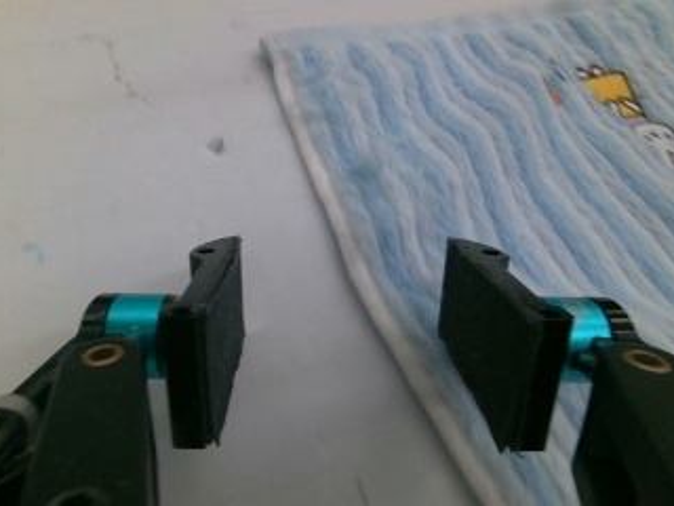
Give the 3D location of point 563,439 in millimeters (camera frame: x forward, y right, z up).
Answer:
(94, 45, -37)

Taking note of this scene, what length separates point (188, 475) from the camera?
92 millimetres

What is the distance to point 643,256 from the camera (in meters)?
0.15

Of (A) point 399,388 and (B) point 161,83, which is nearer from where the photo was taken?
(A) point 399,388

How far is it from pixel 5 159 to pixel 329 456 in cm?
12.1

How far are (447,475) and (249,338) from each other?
54 mm

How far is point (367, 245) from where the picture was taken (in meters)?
0.13

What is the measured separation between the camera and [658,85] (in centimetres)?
20.3

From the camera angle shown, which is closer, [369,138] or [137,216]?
[137,216]

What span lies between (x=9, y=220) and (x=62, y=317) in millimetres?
34

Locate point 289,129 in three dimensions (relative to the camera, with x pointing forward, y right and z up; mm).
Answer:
(151, -16, 41)

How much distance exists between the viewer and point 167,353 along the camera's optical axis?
0.225 ft

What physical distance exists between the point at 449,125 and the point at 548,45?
0.08 m

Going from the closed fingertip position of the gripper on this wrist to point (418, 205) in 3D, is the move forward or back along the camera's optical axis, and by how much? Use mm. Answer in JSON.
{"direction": "forward", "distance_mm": 29}

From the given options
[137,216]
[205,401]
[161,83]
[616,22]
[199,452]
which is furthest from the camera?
[616,22]

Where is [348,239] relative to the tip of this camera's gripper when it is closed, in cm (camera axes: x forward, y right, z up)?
(1.7, 0.3, 1.1)

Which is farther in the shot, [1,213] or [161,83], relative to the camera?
[161,83]

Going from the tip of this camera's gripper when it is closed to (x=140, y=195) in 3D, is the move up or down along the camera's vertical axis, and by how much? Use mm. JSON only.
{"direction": "up", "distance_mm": 24}

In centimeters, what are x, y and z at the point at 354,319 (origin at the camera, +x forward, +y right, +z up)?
(11.8, 0.4, -1.7)

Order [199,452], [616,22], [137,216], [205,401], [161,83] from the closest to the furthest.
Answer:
[205,401], [199,452], [137,216], [161,83], [616,22]

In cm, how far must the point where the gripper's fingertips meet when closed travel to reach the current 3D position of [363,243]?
2.2

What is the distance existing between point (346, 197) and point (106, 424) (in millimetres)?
100

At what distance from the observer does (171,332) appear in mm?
68

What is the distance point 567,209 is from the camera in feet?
0.50

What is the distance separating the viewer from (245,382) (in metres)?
0.10

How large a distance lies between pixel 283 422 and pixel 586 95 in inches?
6.84

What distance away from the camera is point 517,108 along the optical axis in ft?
0.58
